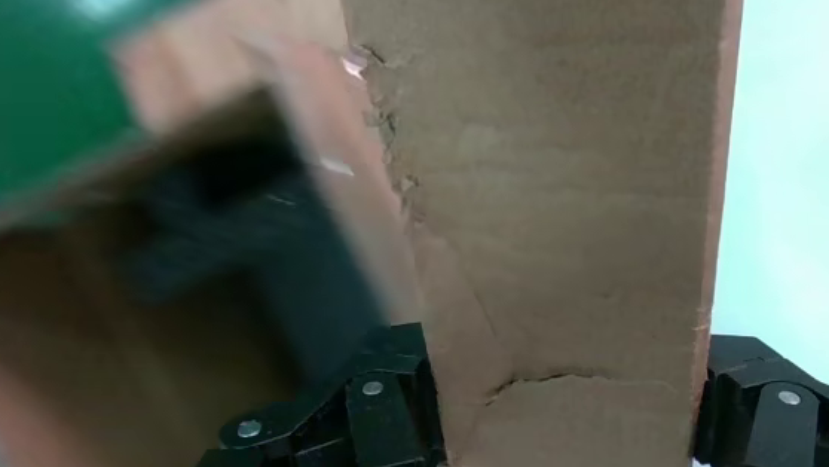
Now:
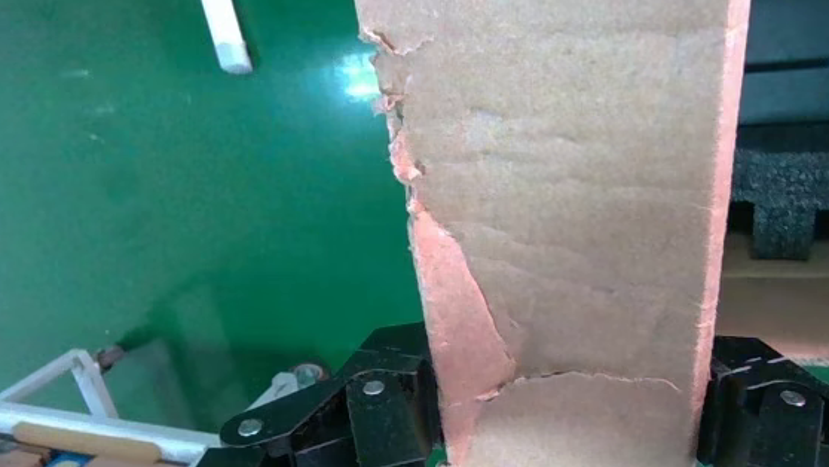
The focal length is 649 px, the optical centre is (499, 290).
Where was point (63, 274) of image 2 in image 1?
out of view
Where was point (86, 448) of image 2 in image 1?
out of view
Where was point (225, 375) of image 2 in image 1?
out of view
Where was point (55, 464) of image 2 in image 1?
out of view
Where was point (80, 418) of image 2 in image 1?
out of view
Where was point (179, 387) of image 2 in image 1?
out of view
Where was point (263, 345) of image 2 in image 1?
out of view
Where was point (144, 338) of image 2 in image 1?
out of view
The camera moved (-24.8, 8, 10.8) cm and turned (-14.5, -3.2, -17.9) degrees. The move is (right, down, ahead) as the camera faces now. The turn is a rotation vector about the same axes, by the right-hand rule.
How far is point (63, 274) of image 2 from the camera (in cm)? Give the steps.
Same point in image 1: out of view, so can't triangulate
Estimated depth: about 183.5 cm
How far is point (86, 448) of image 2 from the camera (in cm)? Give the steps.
Same point in image 1: out of view, so can't triangulate
Estimated depth: about 139.1 cm
